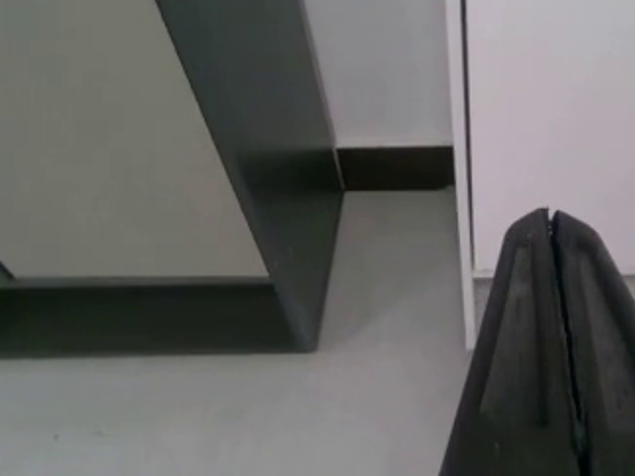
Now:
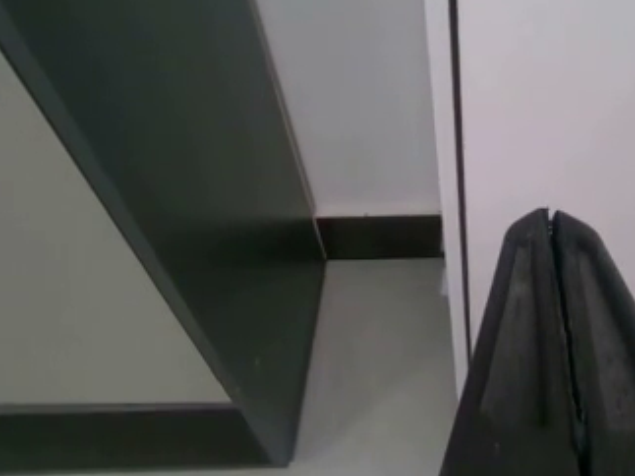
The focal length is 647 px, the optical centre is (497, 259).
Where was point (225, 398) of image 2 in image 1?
[266, 273]
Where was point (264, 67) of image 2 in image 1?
[298, 3]
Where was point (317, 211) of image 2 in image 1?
[337, 142]
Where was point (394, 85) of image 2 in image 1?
[408, 22]
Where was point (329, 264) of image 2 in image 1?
[346, 194]
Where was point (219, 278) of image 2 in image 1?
[264, 164]
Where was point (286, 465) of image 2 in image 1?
[313, 351]
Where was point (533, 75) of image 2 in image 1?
out of view
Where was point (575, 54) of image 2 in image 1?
out of view
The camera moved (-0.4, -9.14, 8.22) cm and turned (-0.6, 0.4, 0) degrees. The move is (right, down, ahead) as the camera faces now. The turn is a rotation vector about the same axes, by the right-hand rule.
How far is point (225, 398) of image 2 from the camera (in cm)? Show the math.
Match in image 1: (266, 273)
Lens distortion: small
Without the rotation = (266, 273) rotated by (0.6, -0.4, 0) degrees = (261, 266)
Shift in y = 266 − 398 = -132 px
Pixels from centre = 266 − 259 = 7 px
Depth = (focal length × move down − pixels from centre × move ahead) ÷ shift = (647 × (-9.14) − 7 × 8.22) ÷ (-132) = (-5913.58 − 57.54) ÷ (-132) = -5971.12 ÷ (-132) = 45.2 cm
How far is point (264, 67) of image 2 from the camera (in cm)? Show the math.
Match in image 1: (298, 3)
Lens distortion: small
Without the rotation = (298, 3) rotated by (0.6, -0.4, 0) degrees = (292, -5)
Shift in y = -5 − 67 = -72 px
Pixels from centre = -5 − 259 = -264 px
Depth = (focal length × move down − pixels from centre × move ahead) ÷ shift = (647 × (-9.14) − (-264) × 8.22) ÷ (-72) = (-5913.58 − (-2170.08)) ÷ (-72) = -3743.5 ÷ (-72) = 52.0 cm
